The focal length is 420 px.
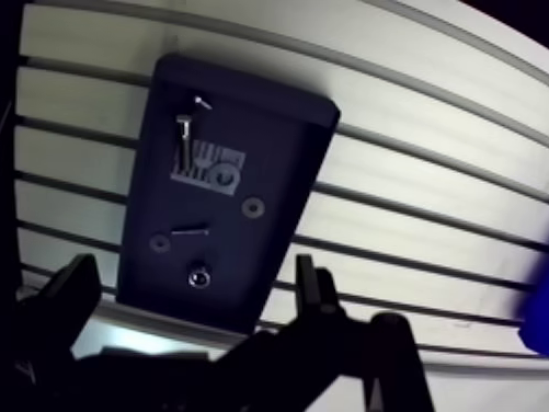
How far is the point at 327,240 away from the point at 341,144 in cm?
8.5

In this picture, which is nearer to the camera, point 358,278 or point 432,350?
point 358,278

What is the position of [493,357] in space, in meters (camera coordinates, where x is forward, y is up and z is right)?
(0.440, -0.184, 0.269)

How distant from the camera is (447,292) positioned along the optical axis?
384mm

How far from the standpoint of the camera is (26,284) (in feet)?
1.208

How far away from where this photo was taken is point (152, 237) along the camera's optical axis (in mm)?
334

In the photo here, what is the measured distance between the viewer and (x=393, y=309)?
0.393 meters

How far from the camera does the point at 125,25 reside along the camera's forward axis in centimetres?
26.4

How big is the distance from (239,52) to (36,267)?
0.924ft

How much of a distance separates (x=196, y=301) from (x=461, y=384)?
33.1 cm

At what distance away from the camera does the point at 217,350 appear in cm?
38.9

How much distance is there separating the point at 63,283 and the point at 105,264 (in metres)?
0.232

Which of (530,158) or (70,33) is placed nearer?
(70,33)

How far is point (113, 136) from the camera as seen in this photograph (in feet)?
1.009

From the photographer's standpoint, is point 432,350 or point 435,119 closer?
point 435,119

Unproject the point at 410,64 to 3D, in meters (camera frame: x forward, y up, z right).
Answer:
(0.284, 0.104, 0.099)

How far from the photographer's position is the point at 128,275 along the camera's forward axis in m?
0.345

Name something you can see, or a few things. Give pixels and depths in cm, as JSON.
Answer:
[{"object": "bolt", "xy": [184, 140], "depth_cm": 29.0}, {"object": "white printed label", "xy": [218, 173], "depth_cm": 31.2}, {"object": "slotted table", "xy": [432, 196], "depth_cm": 33.4}, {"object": "small dark screw", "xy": [191, 231], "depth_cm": 33.0}, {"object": "nut", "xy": [198, 276], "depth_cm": 35.0}, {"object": "dark tray", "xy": [284, 163], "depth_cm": 31.1}]
